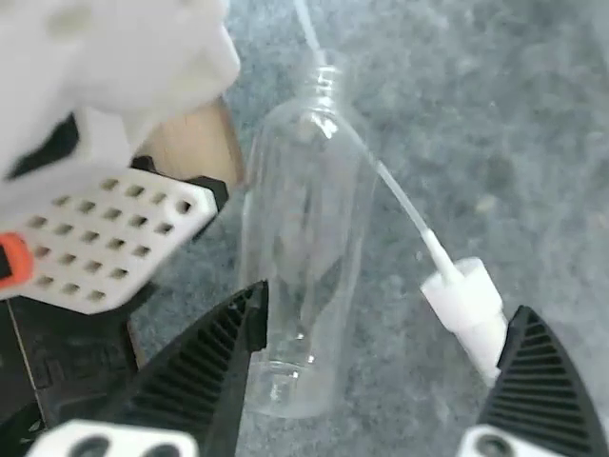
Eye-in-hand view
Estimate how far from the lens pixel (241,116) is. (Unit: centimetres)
15.7

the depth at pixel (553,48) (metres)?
0.156

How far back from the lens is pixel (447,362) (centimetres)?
16.3

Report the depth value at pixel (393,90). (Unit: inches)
6.2

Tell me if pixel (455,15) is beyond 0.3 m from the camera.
no

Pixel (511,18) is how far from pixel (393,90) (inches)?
2.0

